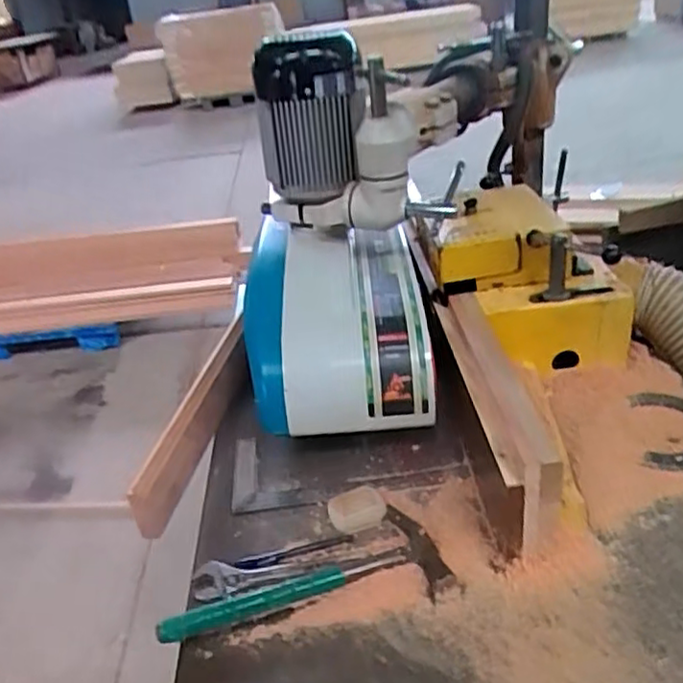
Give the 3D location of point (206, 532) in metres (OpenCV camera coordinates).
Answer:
(-0.165, 0.235, 0.826)

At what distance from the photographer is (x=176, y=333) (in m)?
2.805

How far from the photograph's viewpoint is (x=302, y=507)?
82.8 centimetres

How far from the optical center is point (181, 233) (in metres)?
2.651

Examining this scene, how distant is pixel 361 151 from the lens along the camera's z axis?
2.969 ft

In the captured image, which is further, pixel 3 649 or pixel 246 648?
pixel 3 649

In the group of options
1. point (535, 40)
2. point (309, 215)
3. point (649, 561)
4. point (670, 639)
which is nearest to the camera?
point (670, 639)

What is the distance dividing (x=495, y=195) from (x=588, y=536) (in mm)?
597

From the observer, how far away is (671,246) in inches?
65.33

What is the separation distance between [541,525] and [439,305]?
382 mm

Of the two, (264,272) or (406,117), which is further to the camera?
(264,272)

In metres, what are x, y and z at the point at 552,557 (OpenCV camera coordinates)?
(0.220, 0.226, 0.705)

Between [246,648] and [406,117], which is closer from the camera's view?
[246,648]

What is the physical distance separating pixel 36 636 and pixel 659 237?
6.125ft

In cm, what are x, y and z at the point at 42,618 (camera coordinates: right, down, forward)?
(-79.3, 73.4, 178.6)

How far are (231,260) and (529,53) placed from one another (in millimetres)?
1713

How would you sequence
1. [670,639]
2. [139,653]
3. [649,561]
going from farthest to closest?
[139,653], [649,561], [670,639]

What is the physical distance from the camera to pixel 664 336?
1064 millimetres

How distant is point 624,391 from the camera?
928mm

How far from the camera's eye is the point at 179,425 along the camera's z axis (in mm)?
892

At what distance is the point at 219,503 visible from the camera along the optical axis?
34.01 inches

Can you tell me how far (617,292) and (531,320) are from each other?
0.123 meters

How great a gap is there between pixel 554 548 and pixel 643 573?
3.58 inches
